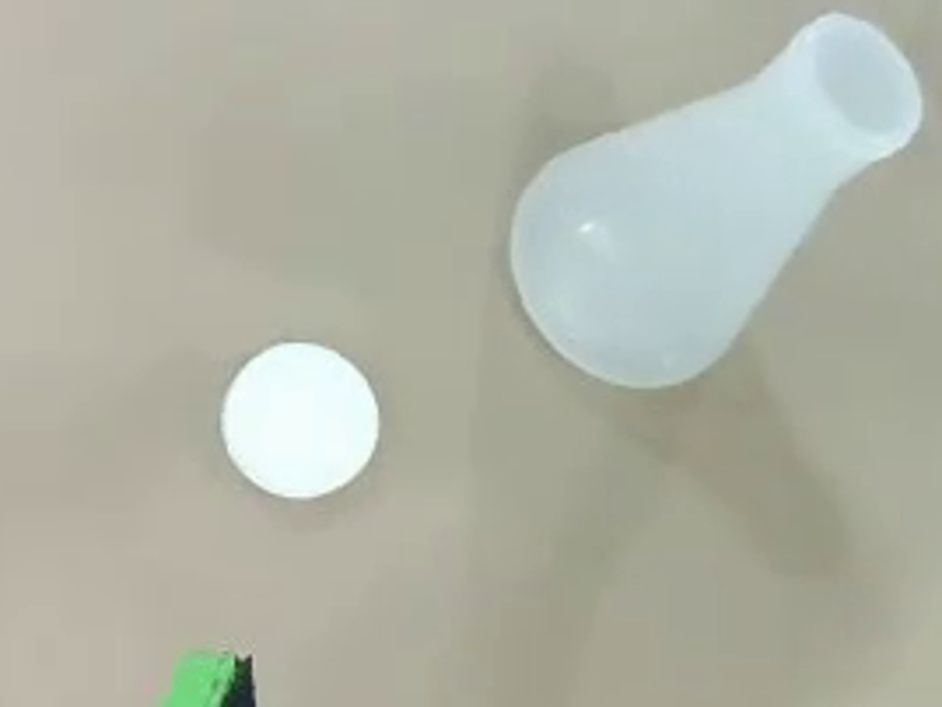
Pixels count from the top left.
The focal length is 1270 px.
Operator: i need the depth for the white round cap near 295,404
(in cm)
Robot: The white round cap near 295,404 sits about 42.1 centimetres away.
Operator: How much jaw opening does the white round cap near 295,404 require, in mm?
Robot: 53 millimetres wide.
